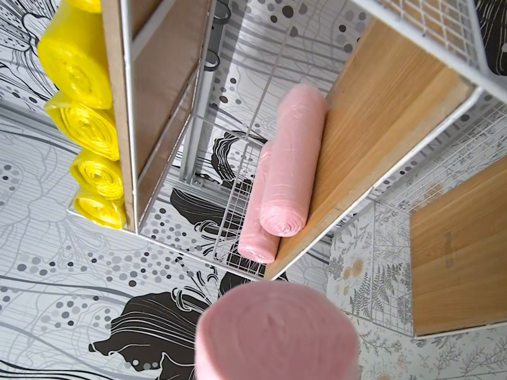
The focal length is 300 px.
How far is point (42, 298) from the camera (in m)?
0.59
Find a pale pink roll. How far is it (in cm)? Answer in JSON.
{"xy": [285, 204], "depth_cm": 27.1}
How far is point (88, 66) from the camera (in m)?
0.17
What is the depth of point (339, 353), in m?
0.07
